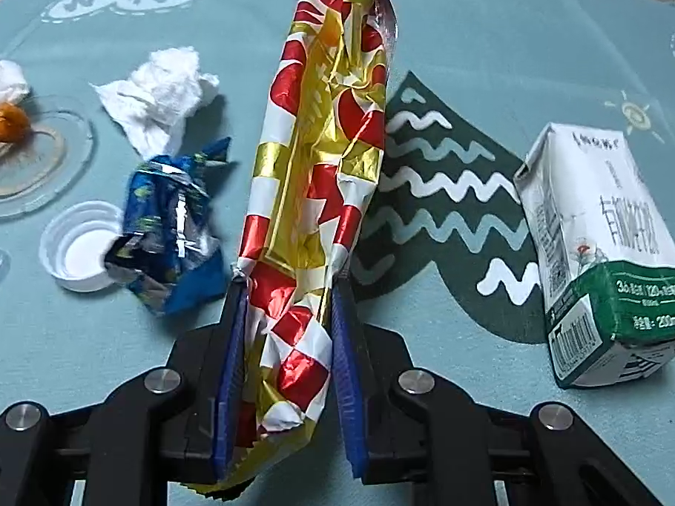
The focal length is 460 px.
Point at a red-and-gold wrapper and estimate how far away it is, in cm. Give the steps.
Location: (317, 165)
Edge pixels: (249, 205), (358, 227)
Span in the image = sqrt((358 - 249)**2 + (227 - 205)**2) = 111 px
True span ~ 3.1 cm
Depth = focal length * true span / span in the image = 460 * 3.1 / 111 = 12.8 cm
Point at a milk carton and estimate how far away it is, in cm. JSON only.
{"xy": [622, 312], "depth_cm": 10.8}
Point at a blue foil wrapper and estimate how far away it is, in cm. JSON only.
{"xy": [165, 255], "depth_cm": 14.2}
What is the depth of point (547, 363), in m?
0.14
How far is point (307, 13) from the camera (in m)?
0.17
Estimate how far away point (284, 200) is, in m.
0.12
